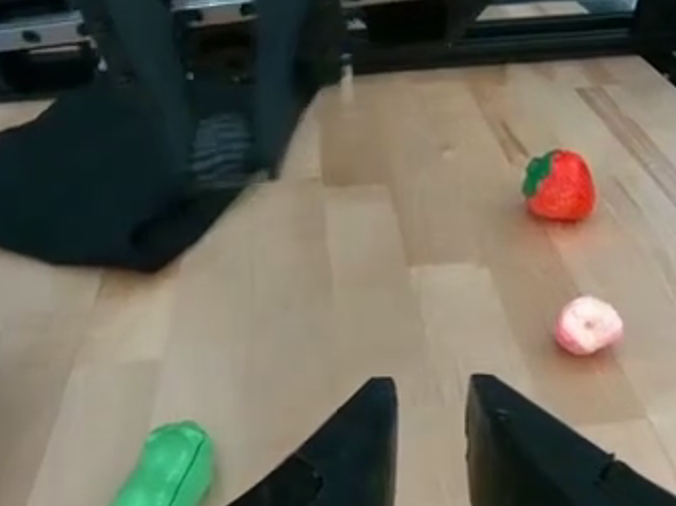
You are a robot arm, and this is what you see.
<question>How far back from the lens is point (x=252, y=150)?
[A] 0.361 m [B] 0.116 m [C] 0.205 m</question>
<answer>[C] 0.205 m</answer>
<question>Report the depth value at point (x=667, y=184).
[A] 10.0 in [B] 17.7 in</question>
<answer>[B] 17.7 in</answer>
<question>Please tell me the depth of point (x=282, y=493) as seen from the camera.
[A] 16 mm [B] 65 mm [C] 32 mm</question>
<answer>[B] 65 mm</answer>
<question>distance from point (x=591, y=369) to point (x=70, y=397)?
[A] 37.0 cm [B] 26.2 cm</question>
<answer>[B] 26.2 cm</answer>
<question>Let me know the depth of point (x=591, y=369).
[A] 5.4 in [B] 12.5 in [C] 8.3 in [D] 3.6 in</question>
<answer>[B] 12.5 in</answer>
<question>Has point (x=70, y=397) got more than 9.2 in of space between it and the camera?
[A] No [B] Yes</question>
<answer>[B] Yes</answer>
